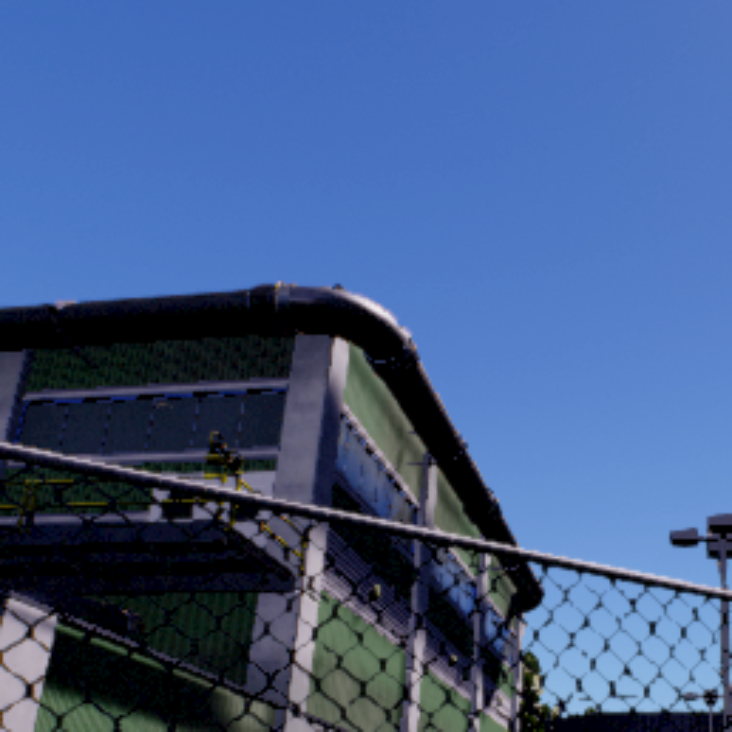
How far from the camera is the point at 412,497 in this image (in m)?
27.6

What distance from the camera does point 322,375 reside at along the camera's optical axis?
21.8 m

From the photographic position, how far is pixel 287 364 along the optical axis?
73.9ft

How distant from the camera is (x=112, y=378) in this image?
24.0 m

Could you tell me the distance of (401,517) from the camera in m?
26.8

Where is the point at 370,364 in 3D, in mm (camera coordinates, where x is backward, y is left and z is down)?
(-22563, -245, 130)

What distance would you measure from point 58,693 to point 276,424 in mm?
10192

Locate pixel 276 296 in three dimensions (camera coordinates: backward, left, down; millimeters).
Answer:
(-21377, 1763, -1298)

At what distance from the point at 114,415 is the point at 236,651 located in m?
7.14

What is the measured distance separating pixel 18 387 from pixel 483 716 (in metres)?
20.6

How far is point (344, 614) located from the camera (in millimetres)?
21718

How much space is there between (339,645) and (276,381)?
6370mm

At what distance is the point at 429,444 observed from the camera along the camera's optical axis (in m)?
25.7

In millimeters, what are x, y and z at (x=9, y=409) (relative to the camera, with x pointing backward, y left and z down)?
(-24239, 8361, 1382)

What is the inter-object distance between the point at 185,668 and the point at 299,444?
23.4 feet

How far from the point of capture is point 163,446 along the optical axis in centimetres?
2264

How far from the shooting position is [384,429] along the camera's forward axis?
25.7m

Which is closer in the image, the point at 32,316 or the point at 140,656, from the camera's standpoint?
the point at 140,656

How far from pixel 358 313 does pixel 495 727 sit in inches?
876
